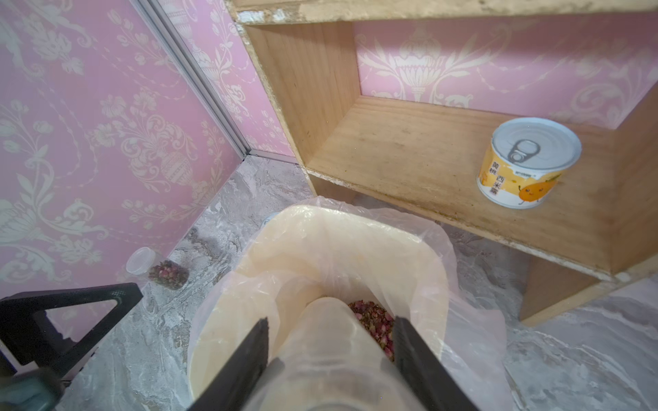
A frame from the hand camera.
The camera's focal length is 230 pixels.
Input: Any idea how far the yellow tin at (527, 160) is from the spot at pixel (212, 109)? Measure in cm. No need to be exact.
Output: Close to 78 centimeters.
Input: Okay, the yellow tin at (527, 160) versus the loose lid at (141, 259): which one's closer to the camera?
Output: I'd say the yellow tin.
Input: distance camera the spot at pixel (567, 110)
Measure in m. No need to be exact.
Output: 0.35 meters from the camera.
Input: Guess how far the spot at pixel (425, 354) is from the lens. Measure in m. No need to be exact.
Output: 0.07 meters from the camera.
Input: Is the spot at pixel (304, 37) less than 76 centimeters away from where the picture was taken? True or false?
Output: true
